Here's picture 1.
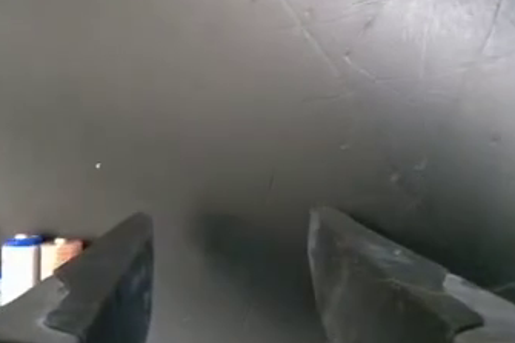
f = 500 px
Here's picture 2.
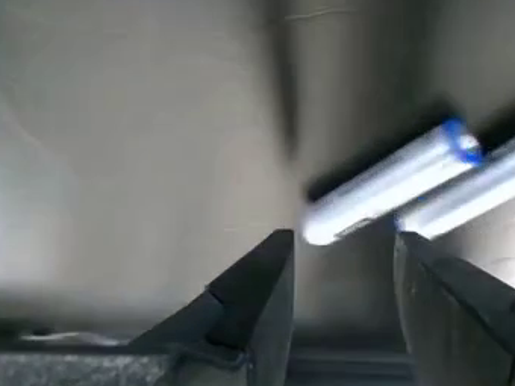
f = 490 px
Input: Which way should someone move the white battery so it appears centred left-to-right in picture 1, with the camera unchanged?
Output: right
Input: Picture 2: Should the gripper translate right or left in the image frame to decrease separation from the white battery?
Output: right
